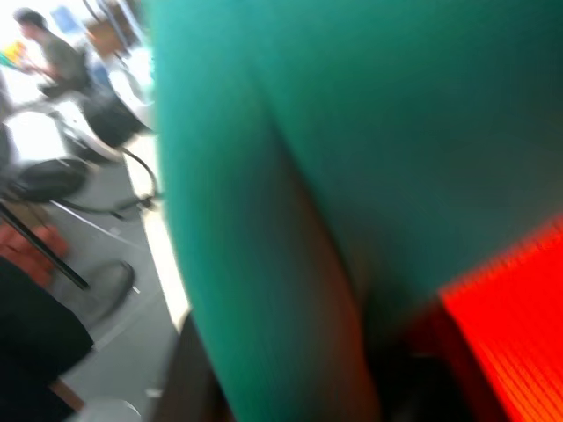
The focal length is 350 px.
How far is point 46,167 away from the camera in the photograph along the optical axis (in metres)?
0.289

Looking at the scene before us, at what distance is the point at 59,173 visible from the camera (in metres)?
0.294

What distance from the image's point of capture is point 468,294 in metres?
0.170

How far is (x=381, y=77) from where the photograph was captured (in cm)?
5.0

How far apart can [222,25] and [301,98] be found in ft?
0.050

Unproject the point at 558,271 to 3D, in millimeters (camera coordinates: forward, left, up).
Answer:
(155, -127, -27)

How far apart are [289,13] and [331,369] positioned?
5.4cm

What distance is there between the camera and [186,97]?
5.1cm

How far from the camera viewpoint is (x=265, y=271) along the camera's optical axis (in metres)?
0.052

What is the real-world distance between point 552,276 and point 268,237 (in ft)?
0.545

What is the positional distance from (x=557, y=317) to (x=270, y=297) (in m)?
0.162

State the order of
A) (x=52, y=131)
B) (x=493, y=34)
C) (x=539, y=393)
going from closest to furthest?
1. (x=493, y=34)
2. (x=539, y=393)
3. (x=52, y=131)

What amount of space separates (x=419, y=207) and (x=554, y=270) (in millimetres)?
147

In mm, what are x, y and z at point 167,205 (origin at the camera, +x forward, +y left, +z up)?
(55, 17, 1)

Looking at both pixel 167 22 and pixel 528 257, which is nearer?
pixel 167 22

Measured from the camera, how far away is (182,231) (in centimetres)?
5.4

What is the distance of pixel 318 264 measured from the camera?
0.054m

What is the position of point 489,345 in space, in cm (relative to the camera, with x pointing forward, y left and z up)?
(15.7, -9.7, -6.2)

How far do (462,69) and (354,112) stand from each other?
0.64 inches

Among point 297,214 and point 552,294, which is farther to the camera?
point 552,294

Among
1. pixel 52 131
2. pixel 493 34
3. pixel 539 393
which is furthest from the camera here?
pixel 52 131

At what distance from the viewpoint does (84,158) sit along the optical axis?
0.301 metres

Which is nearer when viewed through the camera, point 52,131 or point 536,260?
point 536,260
